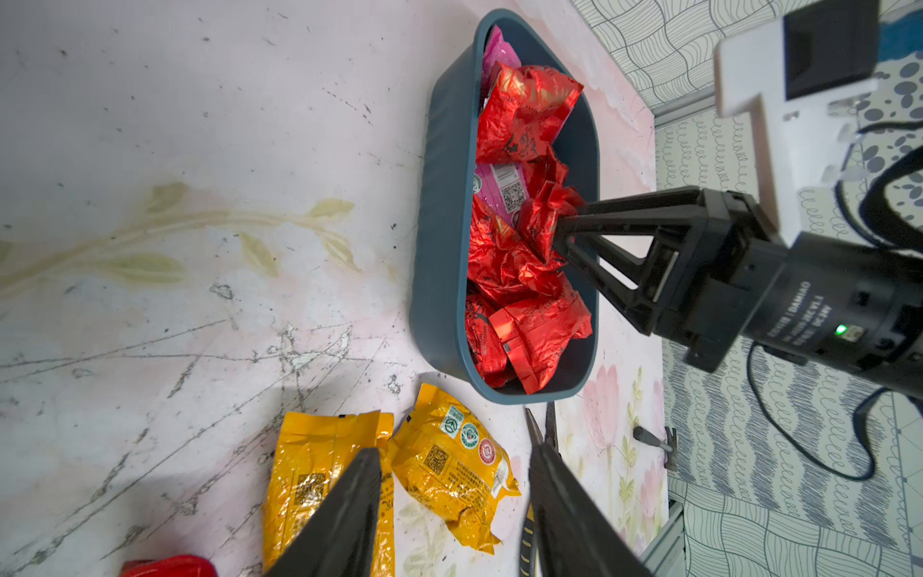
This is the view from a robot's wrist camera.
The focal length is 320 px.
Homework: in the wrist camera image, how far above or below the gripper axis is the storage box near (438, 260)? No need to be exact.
up by 10 mm
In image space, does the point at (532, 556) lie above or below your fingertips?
below
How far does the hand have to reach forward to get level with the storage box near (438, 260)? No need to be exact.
119 mm
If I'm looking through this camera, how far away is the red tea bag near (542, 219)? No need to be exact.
213 mm
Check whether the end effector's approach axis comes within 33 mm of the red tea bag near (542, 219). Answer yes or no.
no
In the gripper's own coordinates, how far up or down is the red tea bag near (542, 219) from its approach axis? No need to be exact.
up by 26 mm
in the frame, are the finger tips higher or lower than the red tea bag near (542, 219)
lower
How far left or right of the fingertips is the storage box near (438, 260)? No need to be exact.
left by 10 mm
